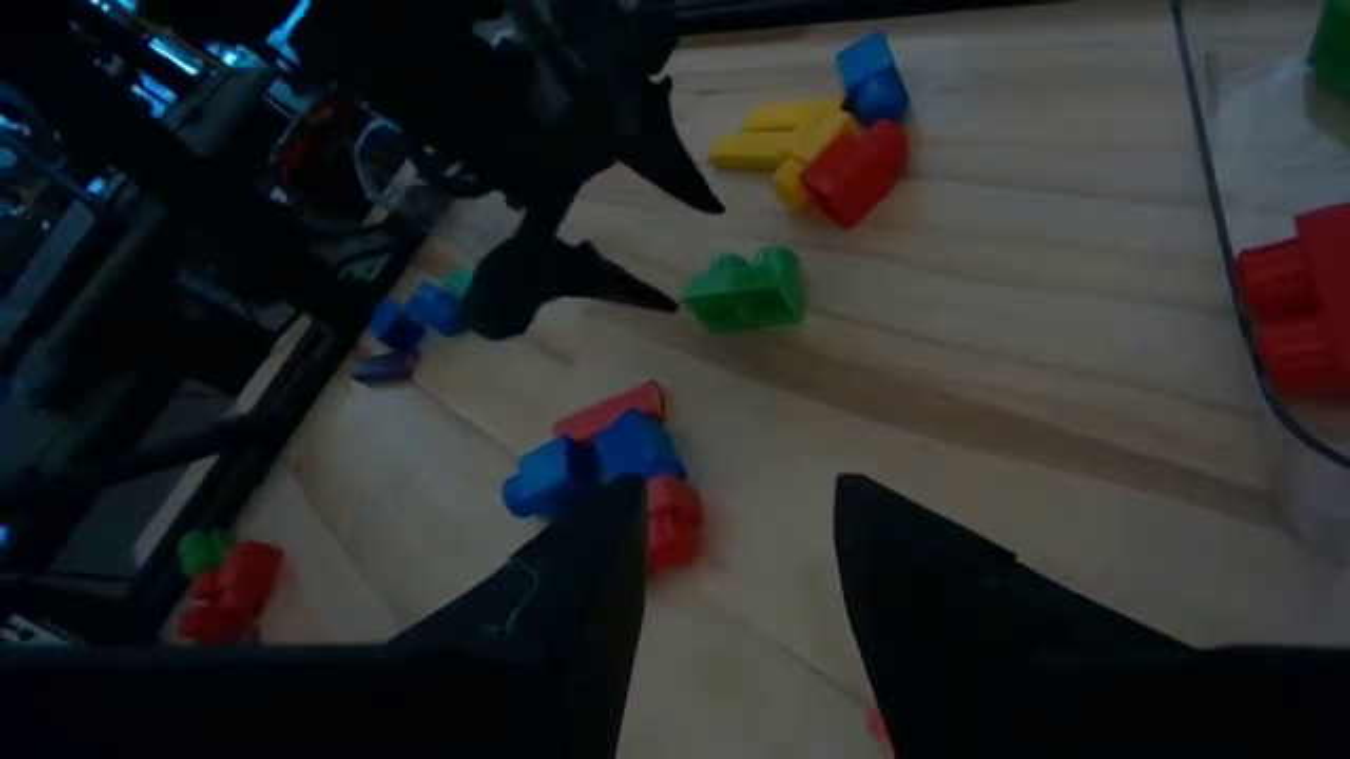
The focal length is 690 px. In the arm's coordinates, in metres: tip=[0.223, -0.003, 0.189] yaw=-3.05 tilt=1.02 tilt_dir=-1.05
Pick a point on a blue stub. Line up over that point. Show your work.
Blue stub: at (635, 445)
Spot straight below the gripper: (1021, 664)
Offset right in the picture ≈ -0.164 m
Offset up in the picture ≈ 0.121 m
Picture right, in the arm's axes = (cos(yaw), sin(yaw)) = (cos(-3.05), sin(-3.05)) = (-0.996, -0.091)
Picture up, in the arm's axes = (-sin(yaw), cos(yaw)) = (0.091, -0.996)
Move = offset right · picture right + offset up · picture up = -0.164 · (-0.996, -0.091) + 0.121 · (0.091, -0.996) = (0.174, -0.106) m
New position = tip + move = (0.223, -0.003) + (0.174, -0.106) = (0.397, -0.109) m
Distance to move = √(0.174² + (-0.106)²) = 0.204 m
Already lined up (within 0.02 m)? 0.204 ≥ 0.02, so no
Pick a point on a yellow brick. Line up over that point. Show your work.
Yellow brick: at (775, 117)
Spot straight below the gripper: (1021, 664)
Offset right in the picture ≈ -0.074 m
Offset up in the picture ≈ 0.353 m
Picture right, in the arm's axes = (cos(yaw), sin(yaw)) = (cos(-3.05), sin(-3.05)) = (-0.996, -0.091)
Picture up, in the arm's axes = (-sin(yaw), cos(yaw)) = (0.091, -0.996)
Move = offset right · picture right + offset up · picture up = -0.074 · (-0.996, -0.091) + 0.353 · (0.091, -0.996) = (0.106, -0.345) m
New position = tip + move = (0.223, -0.003) + (0.106, -0.345) = (0.329, -0.348) m
Distance to move = √(0.106² + (-0.345)²) = 0.361 m
Already lined up (within 0.02 m)? 0.361 ≥ 0.02, so no
